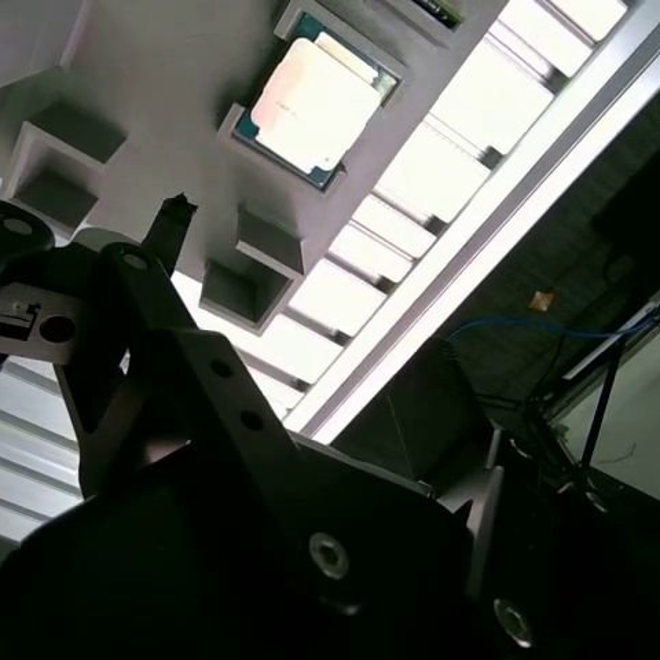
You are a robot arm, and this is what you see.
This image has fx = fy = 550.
To fit around the cpu, the fingers should spread 4.3 centimetres.
